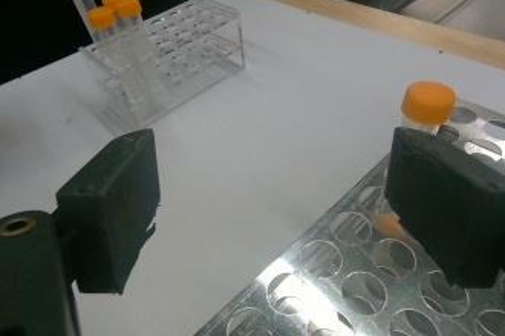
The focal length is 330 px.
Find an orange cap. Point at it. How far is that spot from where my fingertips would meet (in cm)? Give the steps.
Where the fingertips would meet: at (275, 171), depth ≈ 11.2 cm
Orange cap: at (429, 103), depth ≈ 14.6 cm
Forward = object depth − fingertip depth = 14.6 − 11.2 = 3.4 cm
Right of the fingertips ≈ 7.1 cm
Down from the fingertips ≈ -2.8 cm
Straight-line distance = √(forward² + right² + down²) = √(3.4² + 7.1² + (-2.8)²) = 8.4 cm
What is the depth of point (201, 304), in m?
0.223
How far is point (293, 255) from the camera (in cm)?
16.2
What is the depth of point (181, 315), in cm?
22.0
